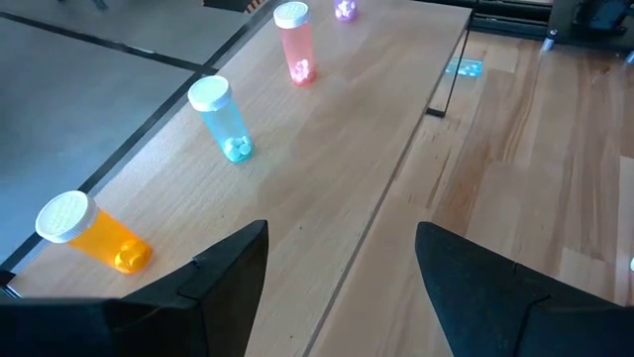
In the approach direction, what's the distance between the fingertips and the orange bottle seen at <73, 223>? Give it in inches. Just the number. 1.7
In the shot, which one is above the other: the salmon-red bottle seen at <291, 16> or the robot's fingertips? the salmon-red bottle seen at <291, 16>
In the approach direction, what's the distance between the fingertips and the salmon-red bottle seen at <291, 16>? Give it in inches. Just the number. 6.6
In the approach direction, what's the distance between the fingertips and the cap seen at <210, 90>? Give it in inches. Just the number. 4.3
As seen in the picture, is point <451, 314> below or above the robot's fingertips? below
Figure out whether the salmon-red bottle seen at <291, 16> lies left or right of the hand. left
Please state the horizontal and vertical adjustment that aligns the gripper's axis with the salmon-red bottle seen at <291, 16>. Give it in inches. left 1.2, up 3.5
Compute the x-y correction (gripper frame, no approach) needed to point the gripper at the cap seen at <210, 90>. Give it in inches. left 3.1, up 1.6
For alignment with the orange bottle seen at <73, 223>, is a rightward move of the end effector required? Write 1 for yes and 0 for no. 0
